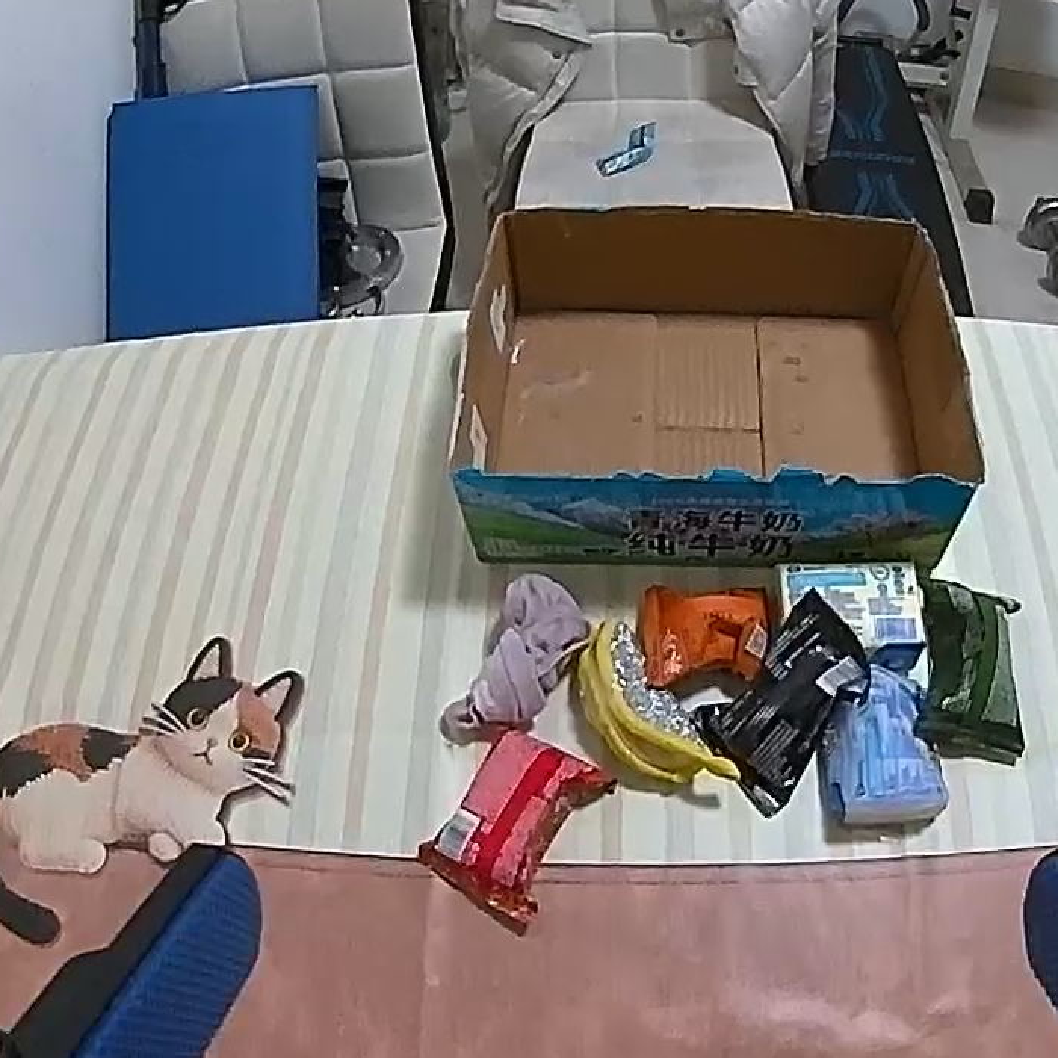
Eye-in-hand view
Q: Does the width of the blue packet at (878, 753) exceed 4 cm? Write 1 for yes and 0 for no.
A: 1
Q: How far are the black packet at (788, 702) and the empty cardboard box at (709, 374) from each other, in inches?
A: 11.3
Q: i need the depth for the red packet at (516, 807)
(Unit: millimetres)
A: 531
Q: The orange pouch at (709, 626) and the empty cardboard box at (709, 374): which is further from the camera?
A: empty cardboard box
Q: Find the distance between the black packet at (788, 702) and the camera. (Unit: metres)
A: 0.550
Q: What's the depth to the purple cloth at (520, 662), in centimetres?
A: 56.4
